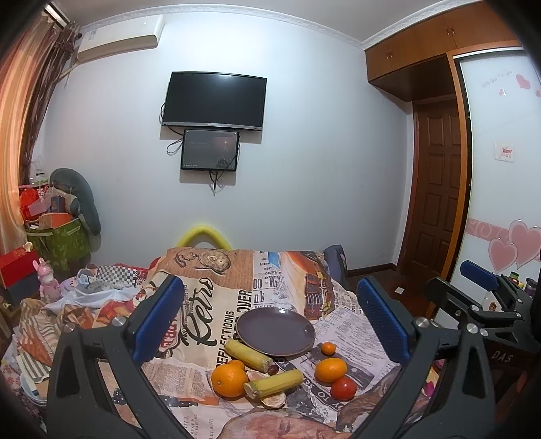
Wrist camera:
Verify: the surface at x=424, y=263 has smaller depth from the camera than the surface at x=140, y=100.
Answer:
no
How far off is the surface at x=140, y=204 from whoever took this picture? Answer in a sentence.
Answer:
The camera is 1.33 m from the surface at x=140, y=204.
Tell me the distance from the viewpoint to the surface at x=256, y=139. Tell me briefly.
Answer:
Looks like 1.49 m.
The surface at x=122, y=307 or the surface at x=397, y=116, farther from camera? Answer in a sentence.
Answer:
The surface at x=397, y=116 lies farther out.
